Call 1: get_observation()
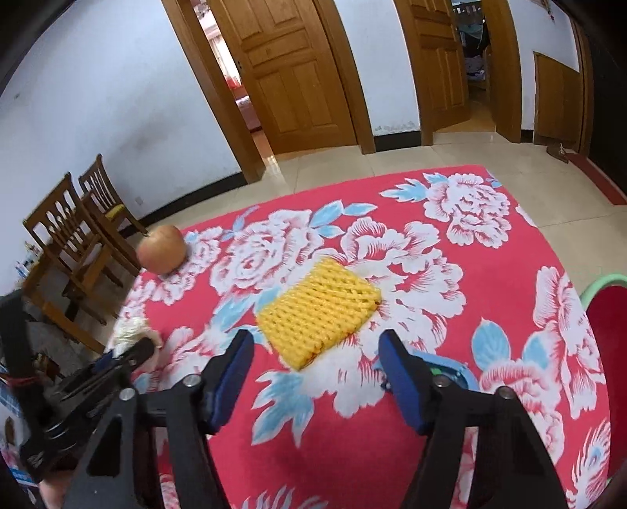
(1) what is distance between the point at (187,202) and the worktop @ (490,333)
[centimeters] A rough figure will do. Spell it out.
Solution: Two hundred nineteen centimetres
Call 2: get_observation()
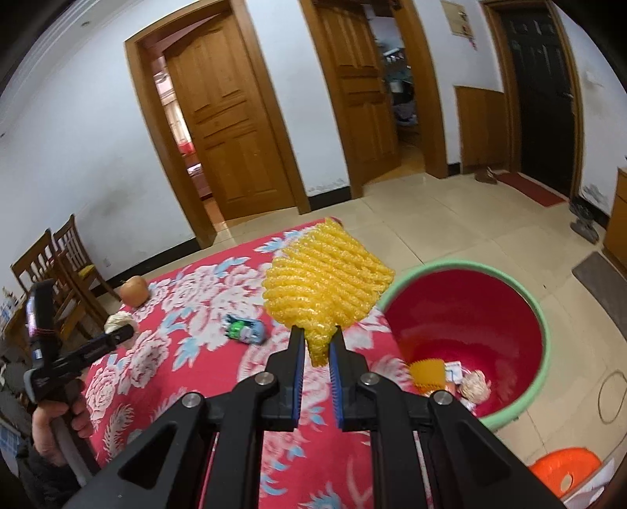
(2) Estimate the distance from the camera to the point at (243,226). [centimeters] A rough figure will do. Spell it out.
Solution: Two hundred five centimetres
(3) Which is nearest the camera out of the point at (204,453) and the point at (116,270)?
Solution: The point at (204,453)
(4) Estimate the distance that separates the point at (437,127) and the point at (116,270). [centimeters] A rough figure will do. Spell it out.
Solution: Three hundred thirty-three centimetres
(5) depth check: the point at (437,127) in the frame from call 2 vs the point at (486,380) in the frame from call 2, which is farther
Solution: The point at (437,127) in the frame from call 2
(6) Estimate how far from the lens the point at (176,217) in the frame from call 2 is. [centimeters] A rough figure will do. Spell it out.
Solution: One hundred seventy-one centimetres
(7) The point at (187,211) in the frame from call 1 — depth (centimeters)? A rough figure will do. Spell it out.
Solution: One hundred eighty-two centimetres
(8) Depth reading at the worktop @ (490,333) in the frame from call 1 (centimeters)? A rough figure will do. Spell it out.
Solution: Thirteen centimetres
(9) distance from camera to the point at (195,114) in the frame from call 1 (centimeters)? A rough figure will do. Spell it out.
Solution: One hundred twenty-six centimetres
